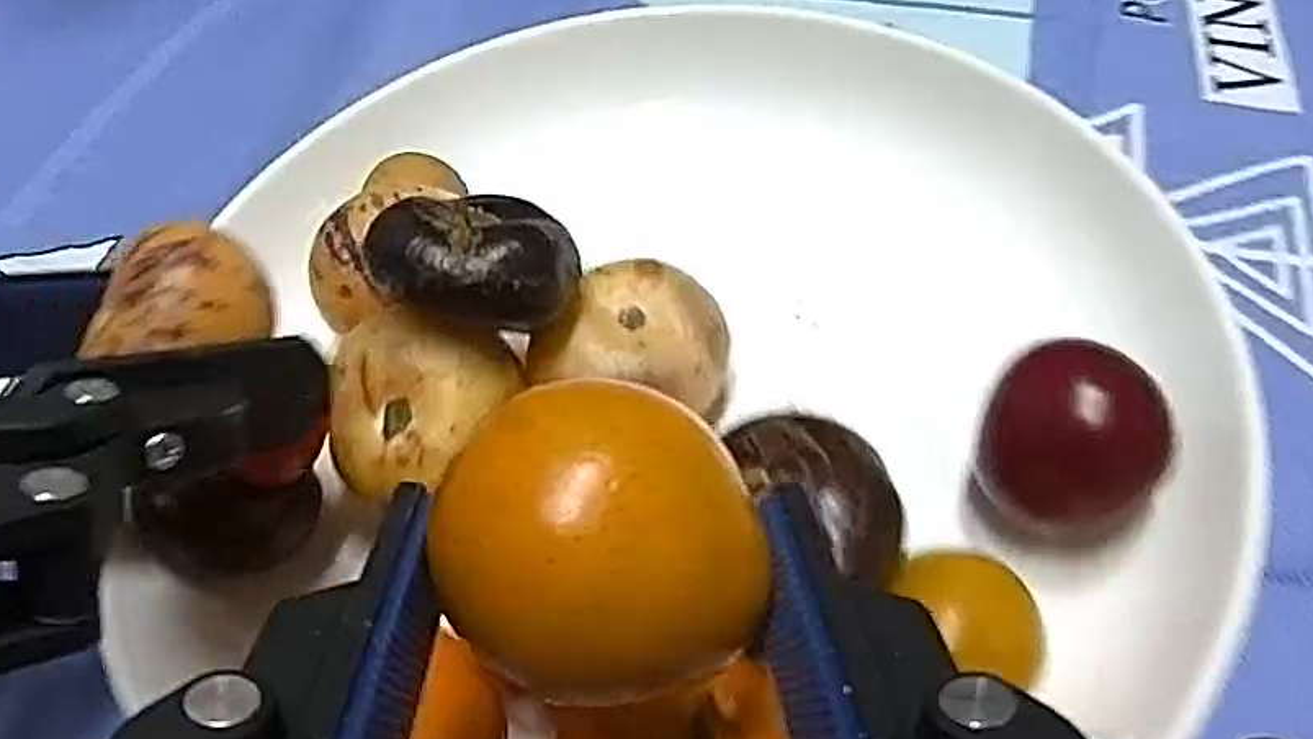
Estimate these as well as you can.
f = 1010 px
Would cropping away the left half of the photo leave the part of the white plate @ column 887, row 210 in it?
Yes.
In the picture, is moving to the white plate @ column 887, row 210 from the centre a move away from or towards the right edge?
Towards.
